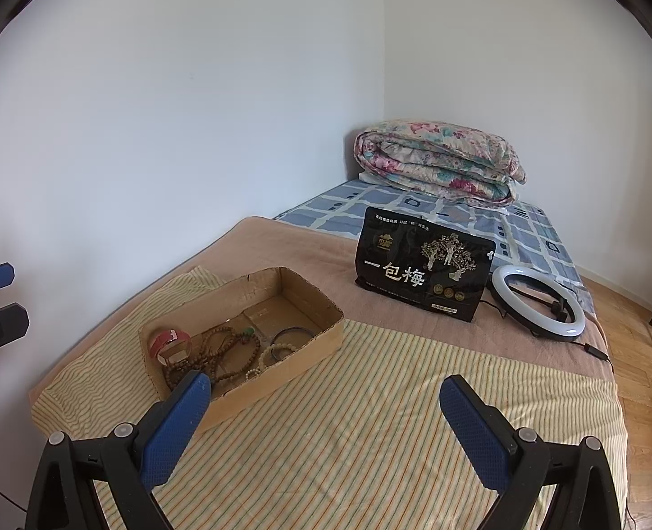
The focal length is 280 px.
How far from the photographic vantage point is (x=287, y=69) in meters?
0.70

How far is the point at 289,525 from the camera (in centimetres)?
17.8

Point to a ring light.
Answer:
(538, 303)

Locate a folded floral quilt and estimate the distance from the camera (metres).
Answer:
(442, 163), 1.025 metres

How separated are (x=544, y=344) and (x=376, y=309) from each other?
0.33 m

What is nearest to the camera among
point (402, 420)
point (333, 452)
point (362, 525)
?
point (362, 525)

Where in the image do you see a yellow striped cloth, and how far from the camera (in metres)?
(365, 429), 0.278 metres

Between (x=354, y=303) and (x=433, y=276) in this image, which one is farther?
(x=354, y=303)

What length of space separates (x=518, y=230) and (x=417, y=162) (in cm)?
49.9

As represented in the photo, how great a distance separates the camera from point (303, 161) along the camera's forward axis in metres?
0.94

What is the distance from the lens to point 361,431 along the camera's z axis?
0.909ft

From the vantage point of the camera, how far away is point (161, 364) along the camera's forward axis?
319mm

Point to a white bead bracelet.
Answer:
[275, 353]

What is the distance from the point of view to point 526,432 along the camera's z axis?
57mm

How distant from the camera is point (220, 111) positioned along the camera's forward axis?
56.9 cm

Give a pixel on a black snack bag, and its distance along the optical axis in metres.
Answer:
(424, 267), 0.452 metres

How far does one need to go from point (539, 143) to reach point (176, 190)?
1662mm

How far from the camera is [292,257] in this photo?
0.61 metres

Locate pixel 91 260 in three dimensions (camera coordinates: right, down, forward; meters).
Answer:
(-0.449, -0.022, 0.393)

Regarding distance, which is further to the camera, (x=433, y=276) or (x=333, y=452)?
(x=433, y=276)

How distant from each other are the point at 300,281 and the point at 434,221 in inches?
23.79

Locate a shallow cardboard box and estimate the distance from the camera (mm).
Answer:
[315, 344], 331 mm

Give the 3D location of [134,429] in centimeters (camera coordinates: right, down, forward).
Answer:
(-5.9, 4.8, 5.8)
